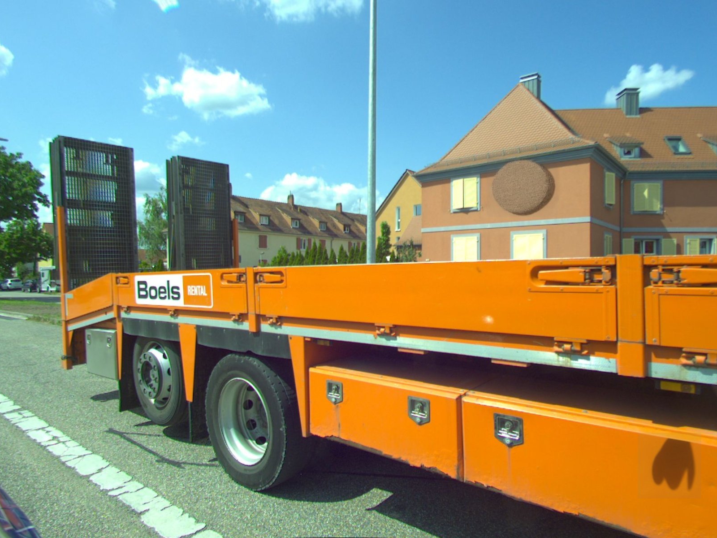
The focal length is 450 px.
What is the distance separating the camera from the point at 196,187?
6656 millimetres

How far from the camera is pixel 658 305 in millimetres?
1522

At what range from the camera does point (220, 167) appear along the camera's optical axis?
7006mm

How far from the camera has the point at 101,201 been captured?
220 inches

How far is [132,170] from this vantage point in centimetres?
590

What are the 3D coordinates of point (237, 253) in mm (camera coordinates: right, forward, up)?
(-1947, 7097, 237)

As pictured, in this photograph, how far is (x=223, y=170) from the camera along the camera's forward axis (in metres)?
7.02

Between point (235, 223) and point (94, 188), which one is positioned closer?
point (94, 188)

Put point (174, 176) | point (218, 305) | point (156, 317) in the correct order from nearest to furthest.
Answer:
1. point (218, 305)
2. point (156, 317)
3. point (174, 176)

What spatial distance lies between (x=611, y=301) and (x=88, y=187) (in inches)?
236

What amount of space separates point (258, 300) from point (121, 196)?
13.4 feet

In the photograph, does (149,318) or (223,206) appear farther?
(223,206)

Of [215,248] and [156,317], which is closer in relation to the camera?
[156,317]

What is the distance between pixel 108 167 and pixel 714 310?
20.8 ft

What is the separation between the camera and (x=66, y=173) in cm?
537

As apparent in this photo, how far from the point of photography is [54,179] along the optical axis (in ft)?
17.8

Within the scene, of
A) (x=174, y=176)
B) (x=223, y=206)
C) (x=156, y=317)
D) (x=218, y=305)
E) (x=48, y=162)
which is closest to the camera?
(x=218, y=305)

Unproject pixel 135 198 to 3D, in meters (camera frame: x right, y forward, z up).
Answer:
(-3.01, 5.92, 0.92)

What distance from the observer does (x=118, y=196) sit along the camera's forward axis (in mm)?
5812

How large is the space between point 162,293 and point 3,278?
81734 millimetres

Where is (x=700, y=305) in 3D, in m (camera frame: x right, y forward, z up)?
(1.11, 1.50, -0.12)

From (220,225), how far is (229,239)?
9.9 inches

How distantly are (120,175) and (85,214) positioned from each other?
0.67 m
